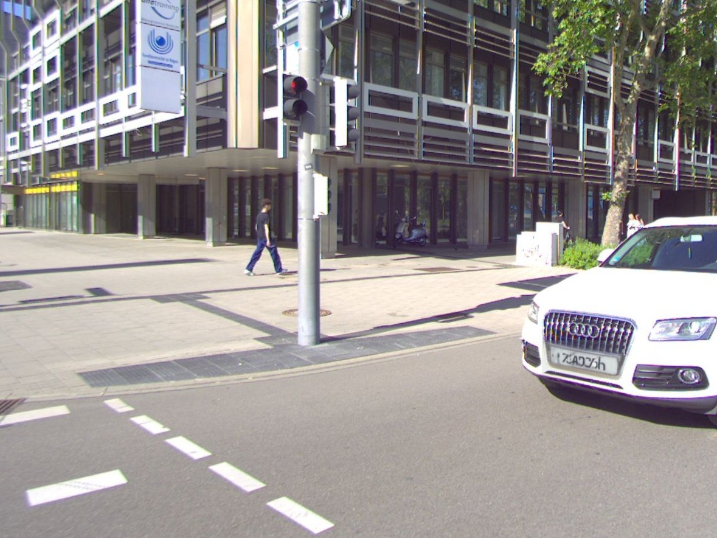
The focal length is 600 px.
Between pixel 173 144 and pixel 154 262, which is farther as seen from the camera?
pixel 173 144

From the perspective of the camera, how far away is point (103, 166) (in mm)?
26144

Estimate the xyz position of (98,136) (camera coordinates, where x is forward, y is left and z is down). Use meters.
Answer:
(22.13, 8.95, -4.49)

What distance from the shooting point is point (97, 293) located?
1167cm

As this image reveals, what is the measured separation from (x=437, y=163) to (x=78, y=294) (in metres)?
13.3

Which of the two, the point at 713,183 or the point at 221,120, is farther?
the point at 713,183

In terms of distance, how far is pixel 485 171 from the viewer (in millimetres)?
23357

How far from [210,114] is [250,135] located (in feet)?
3.72

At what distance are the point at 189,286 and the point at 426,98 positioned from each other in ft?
33.3

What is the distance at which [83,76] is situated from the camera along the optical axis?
27474mm

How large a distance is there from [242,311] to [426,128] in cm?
1127

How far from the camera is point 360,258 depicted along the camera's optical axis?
1889 cm

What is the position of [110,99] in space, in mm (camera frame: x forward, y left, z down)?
(24653, 9589, -6429)

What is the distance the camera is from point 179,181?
34.4 metres

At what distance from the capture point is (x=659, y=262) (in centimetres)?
531

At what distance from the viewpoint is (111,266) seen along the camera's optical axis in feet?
53.8

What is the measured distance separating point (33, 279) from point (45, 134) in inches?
654

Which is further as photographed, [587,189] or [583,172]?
[587,189]

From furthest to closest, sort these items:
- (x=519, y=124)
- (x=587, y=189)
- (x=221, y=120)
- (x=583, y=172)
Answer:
(x=587, y=189) → (x=583, y=172) → (x=519, y=124) → (x=221, y=120)

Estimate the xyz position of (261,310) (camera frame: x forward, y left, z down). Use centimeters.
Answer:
(1000, 150, 63)

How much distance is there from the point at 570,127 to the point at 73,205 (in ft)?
97.4

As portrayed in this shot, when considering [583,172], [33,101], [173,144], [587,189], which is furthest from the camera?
[587,189]

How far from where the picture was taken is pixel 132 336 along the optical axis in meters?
8.23
